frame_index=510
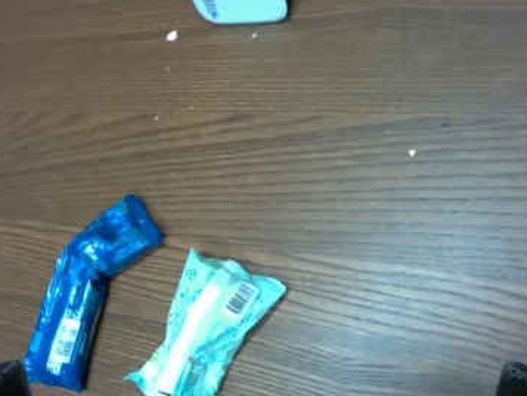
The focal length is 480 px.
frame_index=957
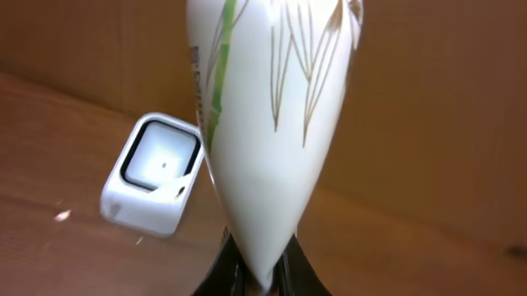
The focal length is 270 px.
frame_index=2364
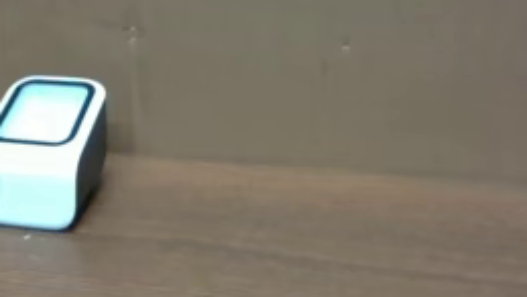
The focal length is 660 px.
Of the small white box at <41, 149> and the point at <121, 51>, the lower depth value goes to the small white box at <41, 149>.
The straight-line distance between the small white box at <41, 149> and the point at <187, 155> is 18.1 cm.
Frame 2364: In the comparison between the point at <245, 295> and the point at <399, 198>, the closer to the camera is the point at <245, 295>.
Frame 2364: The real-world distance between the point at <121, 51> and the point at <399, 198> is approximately 28.2 cm.
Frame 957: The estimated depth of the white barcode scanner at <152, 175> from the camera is 30.4 cm.
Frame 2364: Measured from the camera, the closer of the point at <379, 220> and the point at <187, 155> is the point at <379, 220>.
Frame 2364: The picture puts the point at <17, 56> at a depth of 62.2 cm.
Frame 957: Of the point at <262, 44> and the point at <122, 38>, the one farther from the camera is the point at <122, 38>.
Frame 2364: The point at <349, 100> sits 61.3 cm from the camera.
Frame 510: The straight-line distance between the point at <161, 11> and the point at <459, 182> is 34.4 cm.
